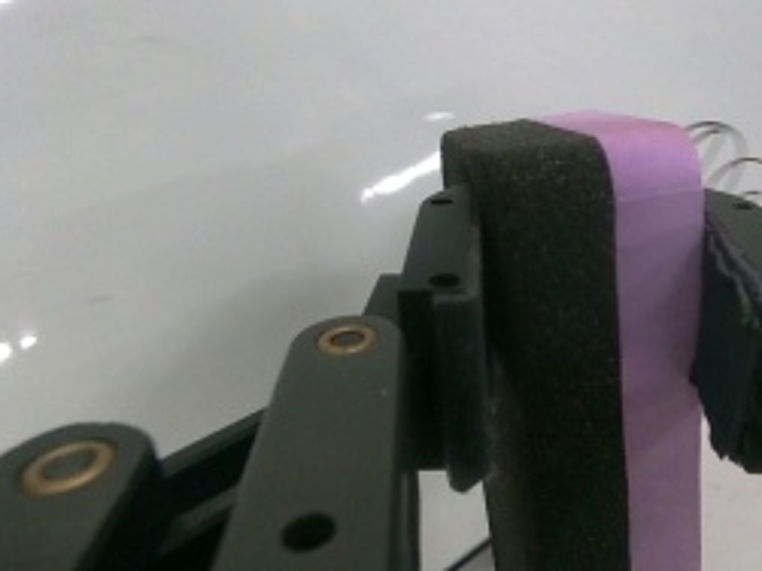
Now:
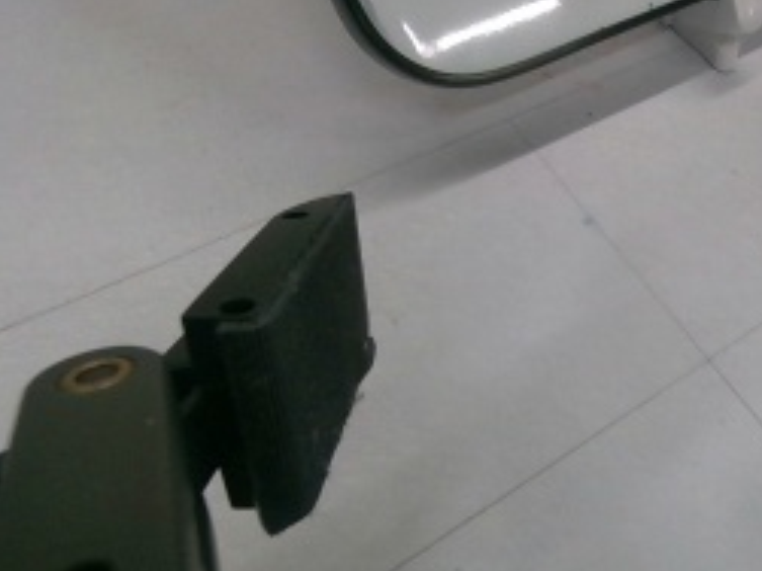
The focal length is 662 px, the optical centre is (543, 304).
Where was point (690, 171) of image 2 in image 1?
out of view
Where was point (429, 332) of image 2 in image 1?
out of view
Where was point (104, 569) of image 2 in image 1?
on the gripper
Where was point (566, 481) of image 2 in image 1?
out of view
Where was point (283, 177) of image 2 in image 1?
out of view
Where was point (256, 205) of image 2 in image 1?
out of view
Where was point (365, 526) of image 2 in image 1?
out of view
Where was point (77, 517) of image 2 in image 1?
on the gripper
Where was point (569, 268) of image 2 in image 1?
out of view
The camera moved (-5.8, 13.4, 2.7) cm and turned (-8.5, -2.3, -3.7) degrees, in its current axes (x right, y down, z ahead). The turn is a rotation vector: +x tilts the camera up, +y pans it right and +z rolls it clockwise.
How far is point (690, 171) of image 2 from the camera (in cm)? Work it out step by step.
Match in image 1: out of view, so can't triangulate
Depth by eye ~ 19.5 cm
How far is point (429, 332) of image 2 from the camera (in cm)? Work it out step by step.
Match in image 1: out of view, so can't triangulate
Depth by eye ~ 16.0 cm
